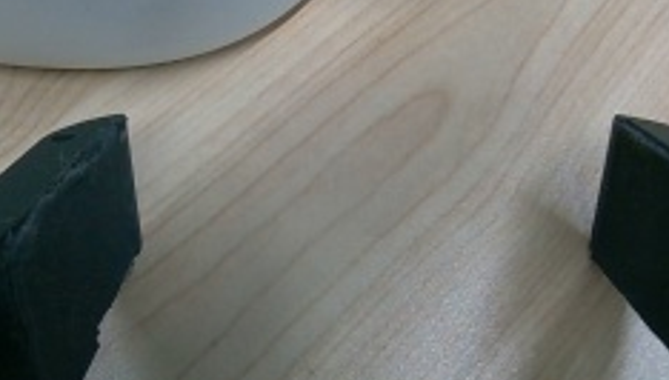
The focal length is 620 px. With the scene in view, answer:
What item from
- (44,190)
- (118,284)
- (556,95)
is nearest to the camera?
(44,190)

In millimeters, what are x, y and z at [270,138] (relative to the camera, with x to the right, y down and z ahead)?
(-12, -9, 111)

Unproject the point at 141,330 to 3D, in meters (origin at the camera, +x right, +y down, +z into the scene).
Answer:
(-0.030, 0.022, 0.097)

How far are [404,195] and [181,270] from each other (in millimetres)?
39

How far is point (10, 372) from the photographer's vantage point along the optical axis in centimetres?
6.8

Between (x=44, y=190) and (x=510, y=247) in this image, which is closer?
(x=44, y=190)

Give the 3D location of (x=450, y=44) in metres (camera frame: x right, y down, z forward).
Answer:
(0.022, -0.028, 0.120)

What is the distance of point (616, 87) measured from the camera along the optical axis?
0.386 ft

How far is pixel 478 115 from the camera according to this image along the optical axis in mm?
114

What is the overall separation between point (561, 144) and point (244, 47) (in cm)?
6.2

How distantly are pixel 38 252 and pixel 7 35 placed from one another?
53mm

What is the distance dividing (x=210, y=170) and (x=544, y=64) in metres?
0.07

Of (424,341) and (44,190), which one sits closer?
(44,190)

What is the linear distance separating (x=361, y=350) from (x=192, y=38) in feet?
0.20

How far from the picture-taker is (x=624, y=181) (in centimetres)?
8.4

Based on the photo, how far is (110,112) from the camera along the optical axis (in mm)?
112

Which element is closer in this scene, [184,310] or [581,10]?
[184,310]

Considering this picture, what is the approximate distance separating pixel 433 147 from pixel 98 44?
6.1 cm

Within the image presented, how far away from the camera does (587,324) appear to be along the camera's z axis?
0.10 meters

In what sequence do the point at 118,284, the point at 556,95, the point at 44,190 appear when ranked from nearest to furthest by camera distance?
the point at 44,190 < the point at 118,284 < the point at 556,95

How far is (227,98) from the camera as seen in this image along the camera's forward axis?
0.11m

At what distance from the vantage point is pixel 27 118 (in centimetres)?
11.1

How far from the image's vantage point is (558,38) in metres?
0.12
